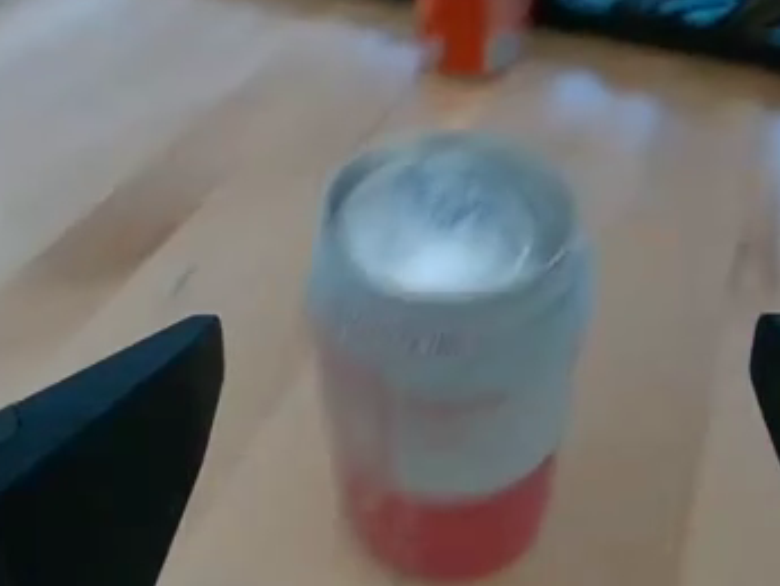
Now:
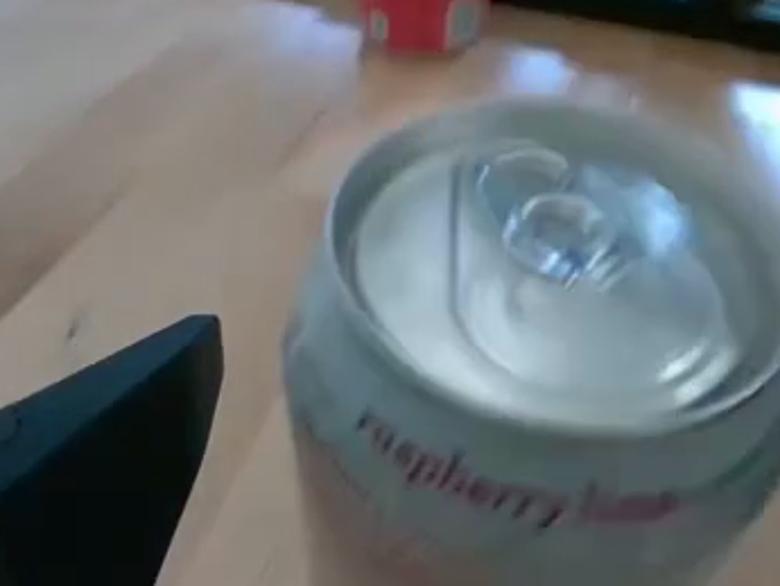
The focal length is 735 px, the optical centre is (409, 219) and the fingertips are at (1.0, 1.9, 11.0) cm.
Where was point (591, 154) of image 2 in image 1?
[483, 171]
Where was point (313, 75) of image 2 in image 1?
[378, 89]
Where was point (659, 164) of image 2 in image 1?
[522, 178]
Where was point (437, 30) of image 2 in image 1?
[478, 57]
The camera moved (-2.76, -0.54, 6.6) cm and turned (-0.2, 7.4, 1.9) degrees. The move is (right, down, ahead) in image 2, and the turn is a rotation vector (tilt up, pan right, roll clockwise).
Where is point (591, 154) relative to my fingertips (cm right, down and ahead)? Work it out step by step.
Match in image 1: (483, 171)
Lens distortion: small
Without the rotation = (483, 171) rotated by (0.2, -7.4, -1.9) degrees = (386, 168)
Shift in x = 386 - 591 = -205 px
Pixels from centre = 386 - 409 = -23 px
Depth = (focal length × move right - pixels from centre × move ahead) / shift = (735 × (-2.76) - (-23) × 6.6) / (-205) = (-2028.6 - (-151.8)) / (-205) = -1876.8 / (-205) = 9.2 cm
Right of the camera = (x - centre x) × depth / focal length = (591 - 409) × 9.2 / 735 = 2.3 cm
Down from the camera = (y - centre y) × depth / focal length = (154 - 219) × 9.2 / 735 = -0.8 cm
From the fingertips = (right, down, depth) - fingertips = (2.3, -0.8, 9.2) - (1.0, 1.9, 11.0) = (1.3, -2.7, -1.8) cm
Would closing now pinch that exact spot? no
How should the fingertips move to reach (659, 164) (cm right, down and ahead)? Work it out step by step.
Match in image 1: (522, 178)
Lens distortion: small
Without the rotation = (522, 178) rotated by (0.2, -7.4, -1.9) degrees = (425, 174)
Shift in x = 425 - 659 = -234 px
Pixels from centre = 425 - 409 = 16 px
Depth = (focal length × move right - pixels from centre × move ahead) / shift = (735 × (-2.76) - 16 × 6.6) / (-234) = (-2028.6 - 105.6) / (-234) = -2134.2 / (-234) = 9.1 cm
Right of the camera = (x - centre x) × depth / focal length = (659 - 409) × 9.1 / 735 = 3.1 cm
Down from the camera = (y - centre y) × depth / focal length = (164 - 219) × 9.1 / 735 = -0.7 cm
From the fingertips = (right, down, depth) - fingertips = (3.1, -0.7, 9.1) - (1.0, 1.9, 11.0) = (2.1, -2.6, -1.9) cm
Would closing now pinch that exact spot? no
